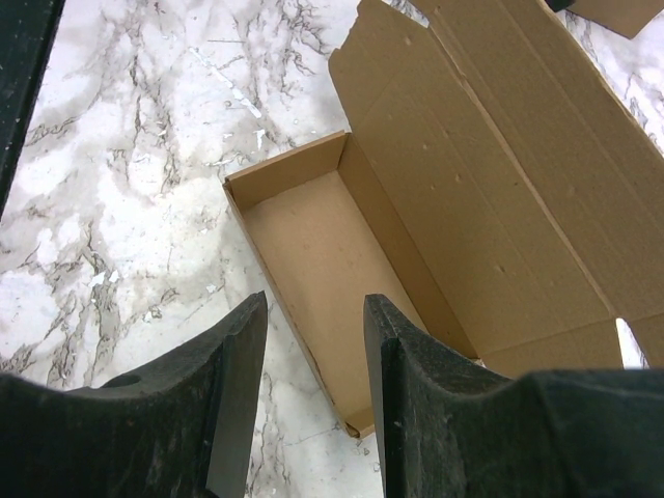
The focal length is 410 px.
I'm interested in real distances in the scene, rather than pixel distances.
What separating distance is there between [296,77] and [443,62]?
17.9cm

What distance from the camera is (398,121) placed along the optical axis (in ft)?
0.82

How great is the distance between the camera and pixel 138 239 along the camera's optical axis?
0.30 meters

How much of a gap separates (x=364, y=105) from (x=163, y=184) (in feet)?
0.54

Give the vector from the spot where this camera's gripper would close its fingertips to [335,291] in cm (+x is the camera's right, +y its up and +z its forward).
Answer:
(0.8, -1.2, 15.5)

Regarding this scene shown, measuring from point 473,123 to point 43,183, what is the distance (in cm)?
30.2

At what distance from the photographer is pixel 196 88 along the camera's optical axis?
1.117 feet

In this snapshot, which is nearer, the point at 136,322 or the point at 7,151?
the point at 136,322

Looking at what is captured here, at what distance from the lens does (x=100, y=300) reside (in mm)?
281

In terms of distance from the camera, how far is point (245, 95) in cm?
34.4

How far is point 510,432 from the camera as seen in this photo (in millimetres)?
38

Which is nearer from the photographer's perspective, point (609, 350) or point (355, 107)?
point (609, 350)

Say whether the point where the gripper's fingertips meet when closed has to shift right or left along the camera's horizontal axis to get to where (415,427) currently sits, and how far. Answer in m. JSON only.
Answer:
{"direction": "right", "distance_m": 0.020}

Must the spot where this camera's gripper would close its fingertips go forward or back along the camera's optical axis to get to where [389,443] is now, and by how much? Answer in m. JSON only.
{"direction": "back", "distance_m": 0.057}

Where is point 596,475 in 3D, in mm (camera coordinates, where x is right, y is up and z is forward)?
(19, -16, 29)

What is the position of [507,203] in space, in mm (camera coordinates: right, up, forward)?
(88, 24, 207)

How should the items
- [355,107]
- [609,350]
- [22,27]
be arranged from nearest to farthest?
[609,350] < [355,107] < [22,27]

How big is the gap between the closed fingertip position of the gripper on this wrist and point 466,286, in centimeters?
12.9

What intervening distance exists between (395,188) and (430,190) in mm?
29

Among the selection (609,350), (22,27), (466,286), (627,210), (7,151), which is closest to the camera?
(627,210)

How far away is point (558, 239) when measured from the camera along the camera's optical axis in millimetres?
191

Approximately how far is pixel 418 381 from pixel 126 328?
261 mm

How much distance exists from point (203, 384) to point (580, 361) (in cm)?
19.3

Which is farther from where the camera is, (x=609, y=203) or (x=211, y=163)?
(x=211, y=163)

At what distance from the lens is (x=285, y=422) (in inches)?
10.83

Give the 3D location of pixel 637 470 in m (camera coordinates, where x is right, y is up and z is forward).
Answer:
(0.022, -0.016, 0.030)

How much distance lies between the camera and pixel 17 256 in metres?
0.28
